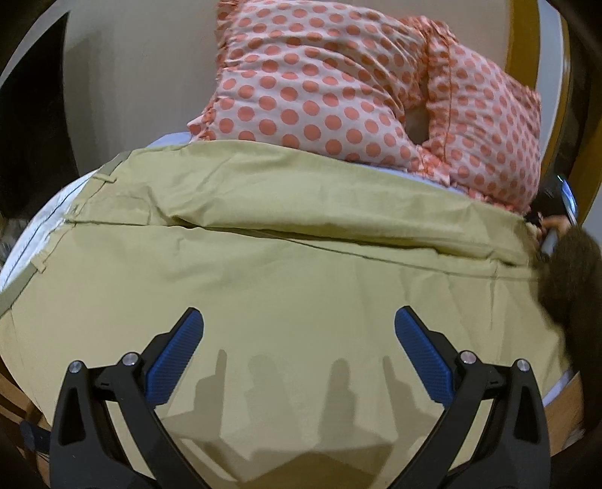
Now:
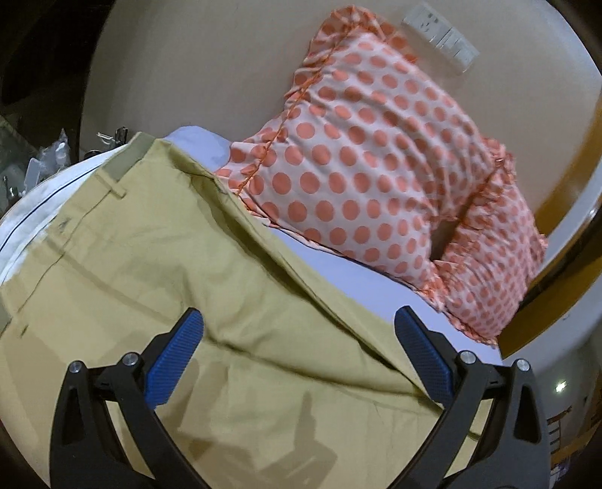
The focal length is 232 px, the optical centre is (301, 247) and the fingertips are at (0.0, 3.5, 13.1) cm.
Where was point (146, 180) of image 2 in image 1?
[130, 167]
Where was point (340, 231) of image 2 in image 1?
[294, 137]
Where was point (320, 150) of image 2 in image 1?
[244, 89]
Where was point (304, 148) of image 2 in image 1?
[232, 95]
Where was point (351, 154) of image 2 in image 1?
[270, 79]
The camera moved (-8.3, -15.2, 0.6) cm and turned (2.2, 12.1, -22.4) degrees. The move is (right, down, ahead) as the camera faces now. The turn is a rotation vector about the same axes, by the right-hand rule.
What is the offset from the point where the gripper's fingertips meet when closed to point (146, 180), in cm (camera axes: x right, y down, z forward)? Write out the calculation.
In image 1: (130, 167)
Lens distortion: too large to triangulate
Depth ≈ 23.3 cm
Right of the camera ≈ -19.3 cm
Down from the camera ≈ -8.4 cm
From the fingertips = (right, down, depth) - fingertips = (-19.3, -8.4, 23.3) - (0.0, 3.5, 13.1) = (-19.3, -11.9, 10.2) cm
Between the fingers? no
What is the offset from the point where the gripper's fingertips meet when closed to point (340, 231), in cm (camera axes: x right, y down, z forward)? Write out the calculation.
In image 1: (294, 137)
Lens distortion: too large to triangulate
Depth ≈ 34.7 cm
Right of the camera ≈ 6.0 cm
Down from the camera ≈ -2.5 cm
From the fingertips = (right, down, depth) - fingertips = (6.0, -2.5, 34.7) - (0.0, 3.5, 13.1) = (6.0, -6.0, 21.6) cm
Between the fingers? no
